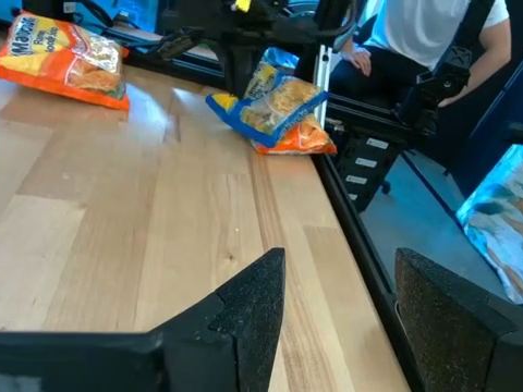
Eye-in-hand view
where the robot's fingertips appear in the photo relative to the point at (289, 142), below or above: Below.
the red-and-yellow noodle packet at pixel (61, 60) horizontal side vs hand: Left.
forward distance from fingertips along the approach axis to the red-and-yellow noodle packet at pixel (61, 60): 12 in.
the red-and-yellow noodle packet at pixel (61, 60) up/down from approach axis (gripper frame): Up by 3 in.
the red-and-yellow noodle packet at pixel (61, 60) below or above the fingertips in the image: Above.
